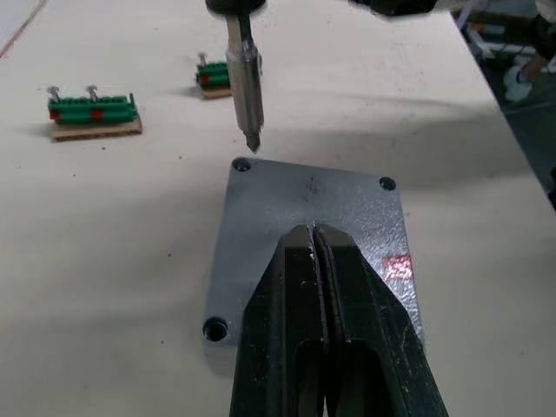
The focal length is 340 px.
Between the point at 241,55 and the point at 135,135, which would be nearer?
the point at 241,55

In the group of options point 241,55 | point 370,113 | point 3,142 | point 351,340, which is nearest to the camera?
point 351,340

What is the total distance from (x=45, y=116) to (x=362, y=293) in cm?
23.6

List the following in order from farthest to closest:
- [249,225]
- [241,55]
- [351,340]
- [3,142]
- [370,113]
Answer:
[370,113], [3,142], [249,225], [241,55], [351,340]

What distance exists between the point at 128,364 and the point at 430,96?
283 millimetres

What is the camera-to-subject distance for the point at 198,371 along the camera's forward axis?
144mm

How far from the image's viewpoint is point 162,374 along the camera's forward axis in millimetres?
142

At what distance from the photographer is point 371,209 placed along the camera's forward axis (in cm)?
13.9

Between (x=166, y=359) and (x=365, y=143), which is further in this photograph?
(x=365, y=143)

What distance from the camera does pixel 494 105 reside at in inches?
11.25

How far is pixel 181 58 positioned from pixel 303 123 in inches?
4.46

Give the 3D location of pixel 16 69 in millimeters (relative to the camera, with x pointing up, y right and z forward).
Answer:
(97, -186, 238)

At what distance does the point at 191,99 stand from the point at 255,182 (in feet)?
0.442

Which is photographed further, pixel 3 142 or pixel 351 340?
pixel 3 142

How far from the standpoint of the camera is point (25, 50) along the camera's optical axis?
25.0cm

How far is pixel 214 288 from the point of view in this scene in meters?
0.112

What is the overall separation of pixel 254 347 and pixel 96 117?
199mm

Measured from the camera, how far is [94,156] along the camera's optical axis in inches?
8.01

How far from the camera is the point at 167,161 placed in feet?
0.684

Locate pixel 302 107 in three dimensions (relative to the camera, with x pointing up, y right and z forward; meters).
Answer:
(0.074, 0.017, 0.252)

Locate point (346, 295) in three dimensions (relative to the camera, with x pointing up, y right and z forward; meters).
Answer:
(-0.017, 0.013, 0.066)

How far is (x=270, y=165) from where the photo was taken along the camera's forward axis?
0.143m
